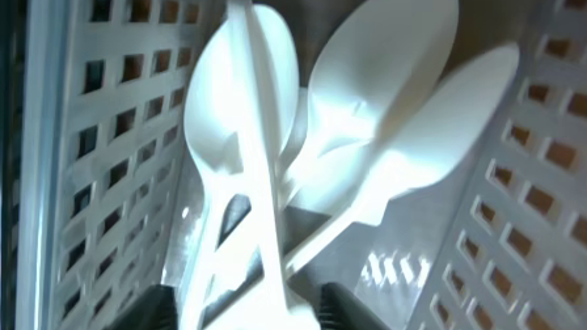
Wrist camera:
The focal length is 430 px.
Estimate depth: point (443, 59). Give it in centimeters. Roughly 14.7 centimeters
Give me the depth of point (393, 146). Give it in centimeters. Roughly 15.5 centimeters
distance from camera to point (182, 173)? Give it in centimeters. Roughly 15.2 centimeters
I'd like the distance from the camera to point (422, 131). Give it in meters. Roughly 0.153 meters
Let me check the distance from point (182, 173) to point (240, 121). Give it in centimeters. Roughly 3.3 centimeters
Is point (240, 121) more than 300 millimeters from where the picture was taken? No
